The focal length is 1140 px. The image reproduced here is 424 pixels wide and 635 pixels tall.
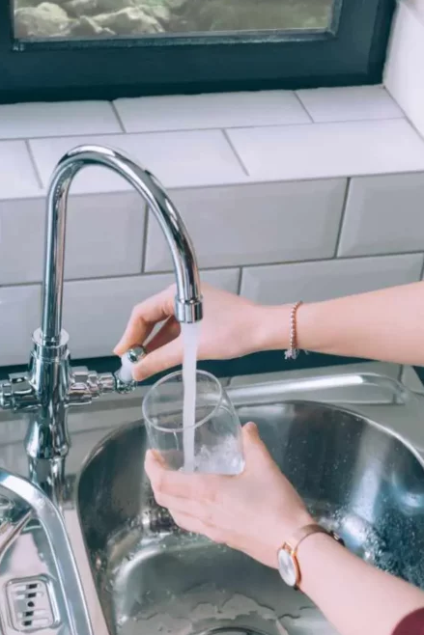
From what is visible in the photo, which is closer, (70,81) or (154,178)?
(154,178)

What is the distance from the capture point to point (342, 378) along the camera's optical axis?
4.44 ft

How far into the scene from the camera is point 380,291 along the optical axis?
1205 millimetres

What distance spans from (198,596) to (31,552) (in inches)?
8.7

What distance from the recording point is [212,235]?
4.23 ft

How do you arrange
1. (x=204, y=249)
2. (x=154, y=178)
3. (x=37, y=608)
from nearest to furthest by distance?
(x=154, y=178) < (x=37, y=608) < (x=204, y=249)

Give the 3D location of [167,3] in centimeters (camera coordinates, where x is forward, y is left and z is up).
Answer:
(140, 5, 38)

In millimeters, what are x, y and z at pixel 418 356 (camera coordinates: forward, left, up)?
(1193, -215, -41)

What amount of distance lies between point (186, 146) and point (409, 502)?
1.56 feet

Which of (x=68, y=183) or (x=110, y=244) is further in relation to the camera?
(x=110, y=244)

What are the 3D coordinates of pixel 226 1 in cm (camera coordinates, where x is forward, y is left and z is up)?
(142, -2, 39)

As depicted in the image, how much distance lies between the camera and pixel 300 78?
146 cm

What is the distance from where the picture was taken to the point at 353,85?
58.5 inches

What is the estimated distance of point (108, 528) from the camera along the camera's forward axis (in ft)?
4.14

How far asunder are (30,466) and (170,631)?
24 cm

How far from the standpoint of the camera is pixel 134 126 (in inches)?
53.1

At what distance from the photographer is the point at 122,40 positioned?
1.38 metres

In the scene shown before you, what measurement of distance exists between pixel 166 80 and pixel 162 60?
0.03 metres

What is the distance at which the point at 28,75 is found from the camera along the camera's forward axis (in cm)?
135

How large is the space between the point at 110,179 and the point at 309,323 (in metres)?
0.26

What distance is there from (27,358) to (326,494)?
387 mm

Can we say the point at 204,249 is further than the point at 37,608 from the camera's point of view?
Yes

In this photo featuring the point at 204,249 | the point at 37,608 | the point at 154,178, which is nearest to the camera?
the point at 154,178
